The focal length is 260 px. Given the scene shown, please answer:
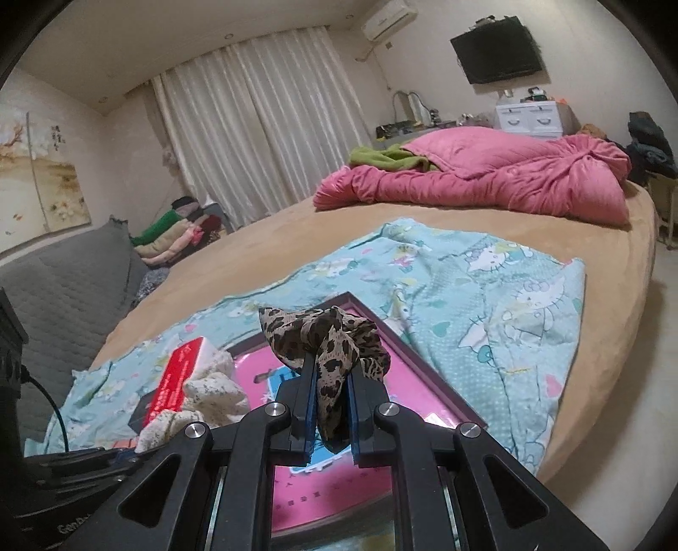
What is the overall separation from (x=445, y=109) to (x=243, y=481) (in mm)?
3050

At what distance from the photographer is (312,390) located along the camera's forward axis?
0.298 ft

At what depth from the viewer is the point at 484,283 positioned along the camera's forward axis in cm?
33.8

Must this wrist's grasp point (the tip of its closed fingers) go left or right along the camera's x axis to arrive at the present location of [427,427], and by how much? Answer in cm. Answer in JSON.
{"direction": "right", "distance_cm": 2.9}

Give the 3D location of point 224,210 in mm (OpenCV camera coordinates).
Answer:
(-1183, -861, 2558)

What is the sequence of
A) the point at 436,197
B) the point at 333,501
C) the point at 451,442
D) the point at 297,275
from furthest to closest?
the point at 436,197 > the point at 297,275 > the point at 333,501 > the point at 451,442

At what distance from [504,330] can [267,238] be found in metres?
1.044

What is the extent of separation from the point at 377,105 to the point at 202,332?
11.256 ft

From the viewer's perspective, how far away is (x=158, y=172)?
217.3 cm

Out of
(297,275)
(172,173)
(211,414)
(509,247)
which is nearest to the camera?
(211,414)

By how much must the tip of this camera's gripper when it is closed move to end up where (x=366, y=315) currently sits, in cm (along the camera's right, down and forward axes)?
(4.5, 0.0, 24.2)

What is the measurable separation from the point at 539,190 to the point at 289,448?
2.246 feet

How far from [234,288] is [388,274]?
463mm

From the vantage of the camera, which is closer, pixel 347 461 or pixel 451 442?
pixel 451 442

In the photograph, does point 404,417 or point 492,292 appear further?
point 492,292

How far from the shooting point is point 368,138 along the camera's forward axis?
2.885m

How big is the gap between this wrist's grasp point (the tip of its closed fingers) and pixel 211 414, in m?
0.090

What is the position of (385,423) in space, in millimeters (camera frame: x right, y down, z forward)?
(16, 41, 73)

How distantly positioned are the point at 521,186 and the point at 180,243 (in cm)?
202.0

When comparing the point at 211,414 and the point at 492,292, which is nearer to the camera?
the point at 211,414

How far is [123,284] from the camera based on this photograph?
1187 mm

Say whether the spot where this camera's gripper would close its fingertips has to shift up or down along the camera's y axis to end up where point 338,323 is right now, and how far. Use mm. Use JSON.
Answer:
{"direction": "up", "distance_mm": 23}

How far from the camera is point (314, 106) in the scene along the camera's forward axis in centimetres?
251.9

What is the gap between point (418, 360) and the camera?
0.831ft

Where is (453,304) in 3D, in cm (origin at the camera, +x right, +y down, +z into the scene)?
(16.2, 2.0, 33.2)

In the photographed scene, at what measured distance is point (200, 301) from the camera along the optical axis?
2.429 feet

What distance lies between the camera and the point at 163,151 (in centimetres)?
212.5
